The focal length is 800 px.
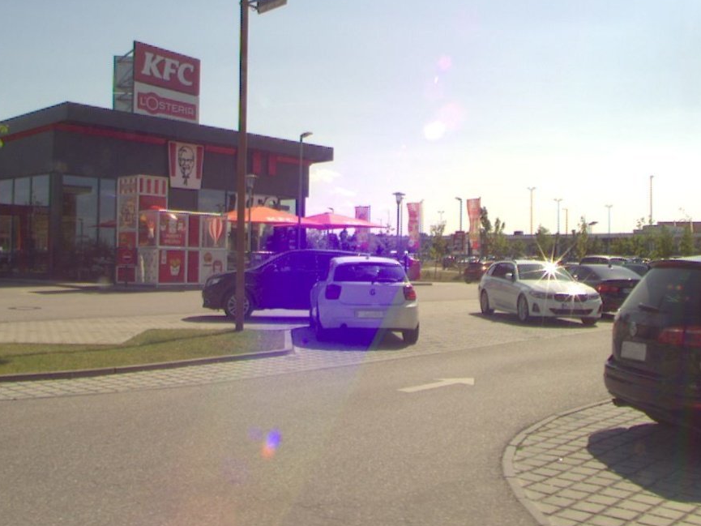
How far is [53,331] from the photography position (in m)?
14.6

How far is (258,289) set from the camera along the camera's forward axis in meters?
18.1

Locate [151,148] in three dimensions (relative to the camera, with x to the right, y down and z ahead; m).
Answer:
(-8.61, -4.77, 34.33)

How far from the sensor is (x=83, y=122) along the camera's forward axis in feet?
102

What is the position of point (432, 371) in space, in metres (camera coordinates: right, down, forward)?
(1.07, 1.37, 10.51)

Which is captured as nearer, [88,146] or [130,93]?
[88,146]

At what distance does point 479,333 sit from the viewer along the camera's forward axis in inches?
630

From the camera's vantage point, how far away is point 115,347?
12.1 metres

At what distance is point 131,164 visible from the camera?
3360cm

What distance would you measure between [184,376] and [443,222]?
58218mm

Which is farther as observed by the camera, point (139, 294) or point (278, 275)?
point (139, 294)

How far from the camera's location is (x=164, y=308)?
820 inches

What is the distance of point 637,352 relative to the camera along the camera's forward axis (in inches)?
263

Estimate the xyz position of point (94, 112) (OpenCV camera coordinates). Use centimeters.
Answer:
(-991, -561, 3052)

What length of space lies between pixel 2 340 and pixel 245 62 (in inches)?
243

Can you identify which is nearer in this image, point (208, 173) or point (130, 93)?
point (208, 173)

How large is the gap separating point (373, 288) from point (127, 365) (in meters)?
4.77

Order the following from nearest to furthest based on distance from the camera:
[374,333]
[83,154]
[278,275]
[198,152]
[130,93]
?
[374,333] < [278,275] < [83,154] < [198,152] < [130,93]

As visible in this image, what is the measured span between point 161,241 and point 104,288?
284 centimetres

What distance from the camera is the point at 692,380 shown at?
5859 millimetres

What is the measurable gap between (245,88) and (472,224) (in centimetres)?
5261

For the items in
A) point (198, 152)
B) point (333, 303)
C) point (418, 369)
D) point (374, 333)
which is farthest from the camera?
point (198, 152)

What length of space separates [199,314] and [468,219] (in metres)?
48.6
